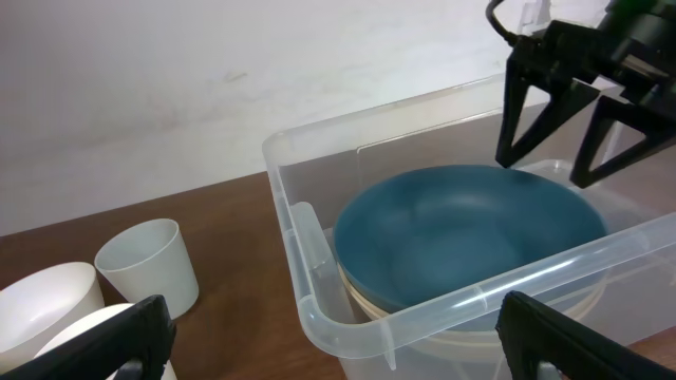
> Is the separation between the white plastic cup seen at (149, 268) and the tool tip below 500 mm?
Yes.
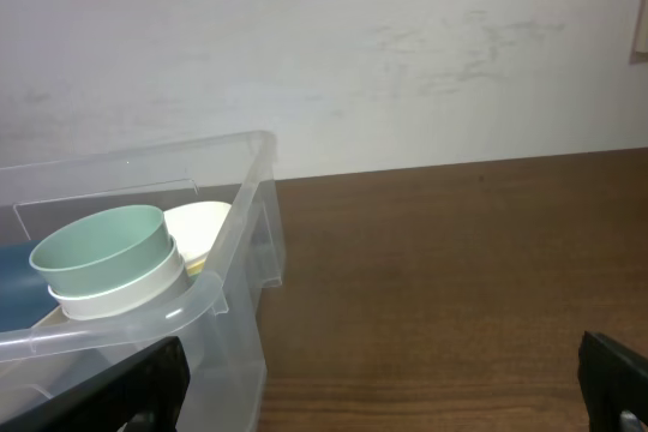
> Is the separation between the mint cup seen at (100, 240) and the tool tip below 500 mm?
Yes.
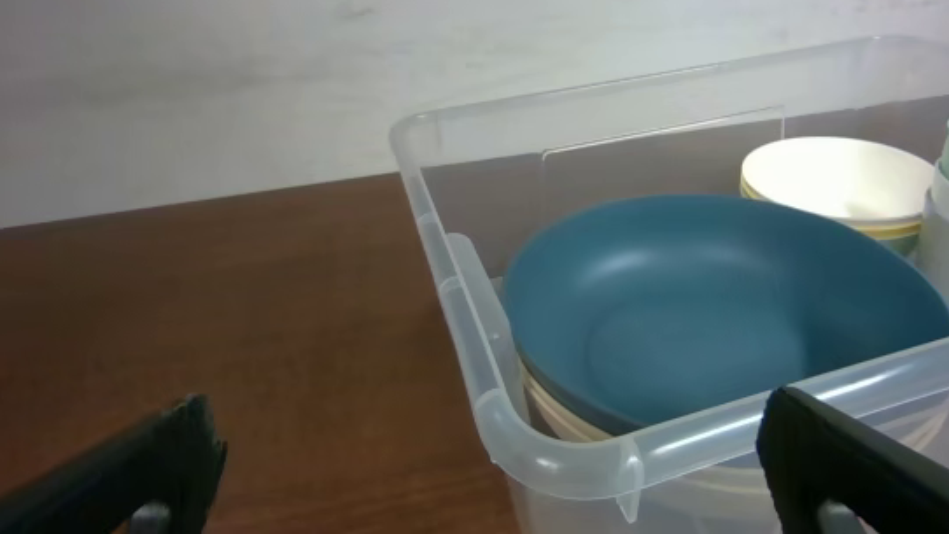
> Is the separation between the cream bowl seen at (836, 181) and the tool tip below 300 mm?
No.
